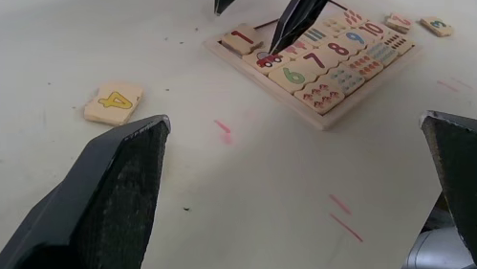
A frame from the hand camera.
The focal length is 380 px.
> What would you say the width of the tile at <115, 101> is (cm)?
2.7 cm
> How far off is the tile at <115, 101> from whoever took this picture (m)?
0.239 m
